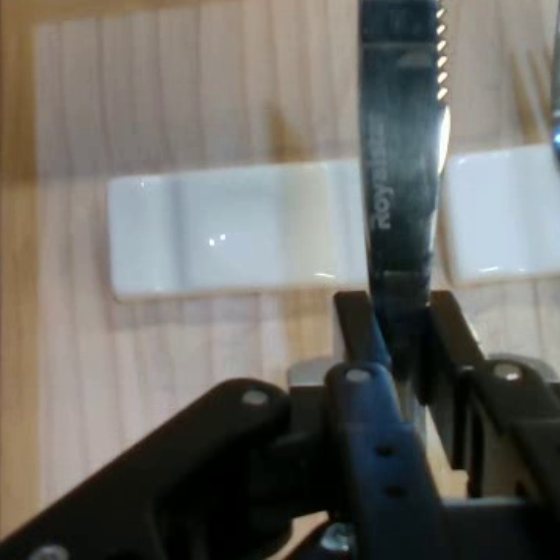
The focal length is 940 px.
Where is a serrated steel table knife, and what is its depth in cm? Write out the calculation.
Position in the image: (401, 66)
Edges: (359, 114), (445, 112)
Span in pixels = sqrt((445 - 359)^2 + (114 - 112)^2) = 86 px
Real span: about 1.5 cm
Depth = focal length * real span / span in pixels = 940 * 1.5 / 86 = 16.4 cm
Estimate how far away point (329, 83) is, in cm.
35.8
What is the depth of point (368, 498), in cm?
10.2
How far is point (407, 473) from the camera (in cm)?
10.7
